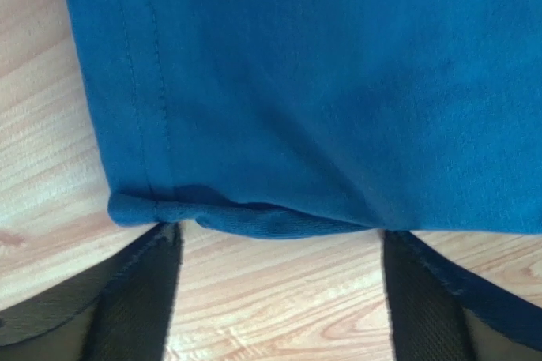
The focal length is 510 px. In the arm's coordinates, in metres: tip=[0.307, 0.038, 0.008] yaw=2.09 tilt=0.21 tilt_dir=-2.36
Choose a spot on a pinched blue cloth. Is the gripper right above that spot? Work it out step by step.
Pinched blue cloth: at (400, 53)
Spot straight below the gripper: (280, 233)
Gap right in the picture ≈ 0.025 m
Gap up in the picture ≈ 0.060 m
Picture right, in the arm's axes = (cos(yaw), sin(yaw)) = (cos(2.09), sin(2.09)) = (-0.496, 0.868)
Picture up, in the arm's axes = (-sin(yaw), cos(yaw)) = (-0.868, -0.496)
Move = gap right · picture right + gap up · picture up = 0.025 · (-0.496, 0.868) + 0.060 · (-0.868, -0.496) = (-0.064, -0.008) m
Target = tip + move = (0.307, 0.038) + (-0.064, -0.008) = (0.243, 0.030) m
Length of the move = √((-0.064)² + (-0.008)²) = 0.064 m
Lined up (within 0.02 m)? 0.064 ≥ 0.02, so no
